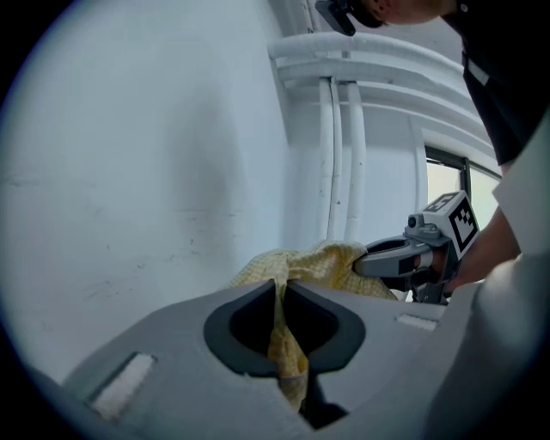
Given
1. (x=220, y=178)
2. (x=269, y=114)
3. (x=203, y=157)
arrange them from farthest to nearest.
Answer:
(x=269, y=114) > (x=220, y=178) > (x=203, y=157)

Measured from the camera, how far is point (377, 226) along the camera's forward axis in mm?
822

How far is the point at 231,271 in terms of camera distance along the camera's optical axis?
0.468 m

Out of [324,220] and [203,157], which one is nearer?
[203,157]

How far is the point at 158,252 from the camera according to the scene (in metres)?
0.214

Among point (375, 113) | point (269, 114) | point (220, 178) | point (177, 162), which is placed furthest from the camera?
point (375, 113)

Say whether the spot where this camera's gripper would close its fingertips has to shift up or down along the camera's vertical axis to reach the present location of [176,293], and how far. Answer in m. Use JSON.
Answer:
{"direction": "down", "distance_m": 0.141}

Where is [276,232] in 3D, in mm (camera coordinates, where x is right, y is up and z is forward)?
(-6, -113, 907)

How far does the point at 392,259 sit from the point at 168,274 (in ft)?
1.331

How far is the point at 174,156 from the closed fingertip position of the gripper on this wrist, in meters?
0.320

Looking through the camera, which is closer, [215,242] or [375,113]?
[215,242]

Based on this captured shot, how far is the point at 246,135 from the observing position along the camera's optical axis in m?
0.459

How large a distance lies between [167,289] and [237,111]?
1.921 feet

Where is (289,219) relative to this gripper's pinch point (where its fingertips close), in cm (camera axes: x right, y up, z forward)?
(8.9, 2.8, 93.0)

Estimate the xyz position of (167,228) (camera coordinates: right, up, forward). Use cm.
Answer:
(-24.0, -2.6, 23.4)

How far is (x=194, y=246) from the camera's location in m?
0.307

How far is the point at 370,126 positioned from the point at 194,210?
1.248 meters

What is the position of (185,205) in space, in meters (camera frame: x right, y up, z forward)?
(-0.220, 0.025, 0.273)

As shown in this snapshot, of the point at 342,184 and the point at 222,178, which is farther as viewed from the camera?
the point at 342,184

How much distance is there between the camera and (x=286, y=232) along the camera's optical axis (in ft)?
3.456

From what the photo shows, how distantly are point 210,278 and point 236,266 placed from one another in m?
0.145

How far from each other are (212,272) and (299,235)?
0.757 meters

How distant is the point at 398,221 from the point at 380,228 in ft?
0.527

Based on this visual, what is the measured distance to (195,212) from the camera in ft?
0.995

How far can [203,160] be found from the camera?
303mm

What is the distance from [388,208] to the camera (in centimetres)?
78.6

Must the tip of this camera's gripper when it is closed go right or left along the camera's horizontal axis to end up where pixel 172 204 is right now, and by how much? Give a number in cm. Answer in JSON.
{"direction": "left", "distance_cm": 24.0}
